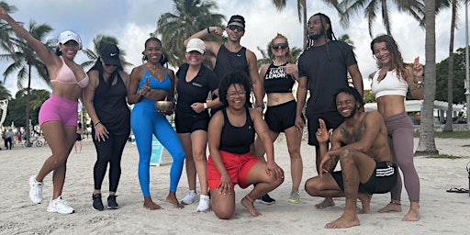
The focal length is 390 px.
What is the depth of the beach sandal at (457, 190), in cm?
564.5
